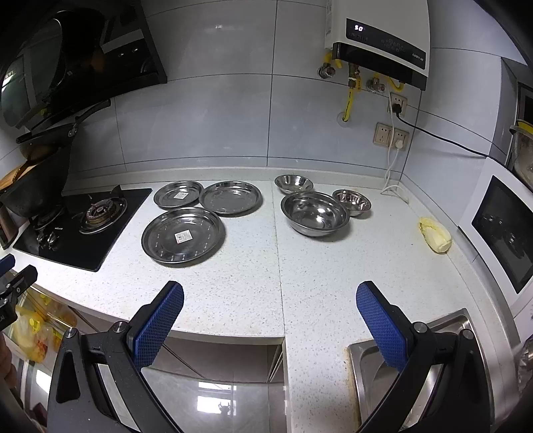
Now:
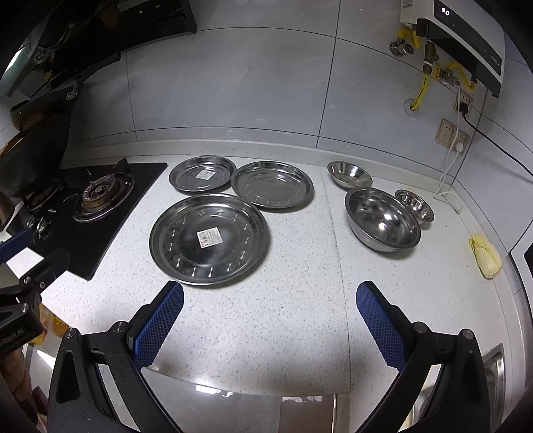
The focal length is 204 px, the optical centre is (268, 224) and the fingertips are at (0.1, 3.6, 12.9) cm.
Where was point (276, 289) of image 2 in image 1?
[228, 265]
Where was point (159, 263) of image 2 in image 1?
[149, 254]
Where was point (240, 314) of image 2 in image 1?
[202, 281]
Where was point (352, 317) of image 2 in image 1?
[285, 282]
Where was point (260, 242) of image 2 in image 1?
[218, 237]
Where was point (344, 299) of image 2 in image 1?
[279, 270]
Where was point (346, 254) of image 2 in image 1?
[284, 241]
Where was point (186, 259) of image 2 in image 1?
[167, 251]
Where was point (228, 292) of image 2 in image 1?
[195, 268]
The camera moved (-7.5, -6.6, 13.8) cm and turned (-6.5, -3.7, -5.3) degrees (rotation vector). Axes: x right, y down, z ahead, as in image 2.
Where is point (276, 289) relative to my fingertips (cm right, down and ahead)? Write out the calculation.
Same point in image 1: (228, 265)
Lens distortion: small
With the camera's turn undone = (228, 265) rotated by (6.5, 3.7, 5.3) degrees = (240, 238)
Parallax in y = 238 - 289 = -51 px
Pixels from centre = 238 - 224 = 14 px
Depth = (focal length × move down - pixels from centre × move ahead) / parallax = (204 × (-6.6) - 14 × 13.8) / (-51) = (-1346.4 - 193.2) / (-51) = -1539.6 / (-51) = 30.2 cm
Right of the camera ≈ 1.2 cm
Down from the camera ≈ 10.1 cm
From the fingertips = (right, down, depth) - fingertips = (1.2, 10.1, 30.2) - (0.1, 3.6, 12.9) = (1.1, 6.5, 17.3) cm
Is that point where the fingertips would close? no
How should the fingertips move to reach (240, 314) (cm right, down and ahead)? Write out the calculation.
Same point in image 1: (202, 281)
Lens distortion: small
With the camera's turn undone = (202, 281) rotated by (6.5, 3.7, 5.3) degrees = (214, 250)
Parallax in y = 250 - 314 = -64 px
Pixels from centre = 250 - 224 = 26 px
Depth = (focal length × move down - pixels from centre × move ahead) / parallax = (204 × (-6.6) - 26 × 13.8) / (-64) = (-1346.4 - 358.8) / (-64) = -1705.2 / (-64) = 26.6 cm
Right of the camera ≈ -4.0 cm
Down from the camera ≈ 12.9 cm
From the fingertips = (right, down, depth) - fingertips = (-4.0, 12.9, 26.6) - (0.1, 3.6, 12.9) = (-4.1, 9.3, 13.7) cm
Is that point where the fingertips would close? no
